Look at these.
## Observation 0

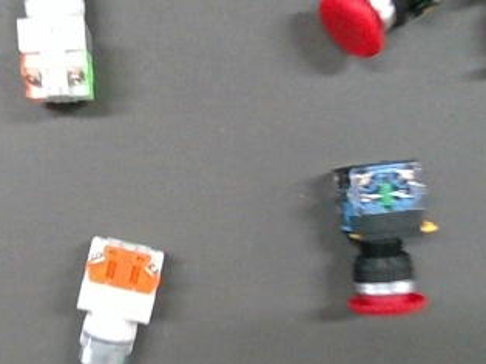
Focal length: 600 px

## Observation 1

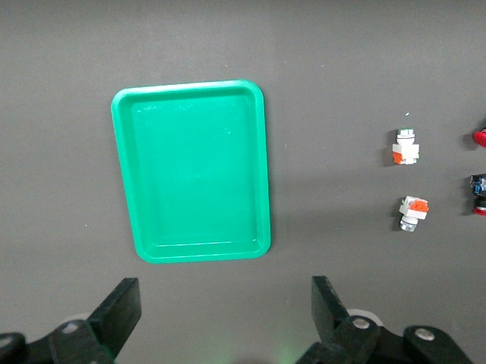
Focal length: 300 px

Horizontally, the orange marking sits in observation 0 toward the left.
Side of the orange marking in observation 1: right.
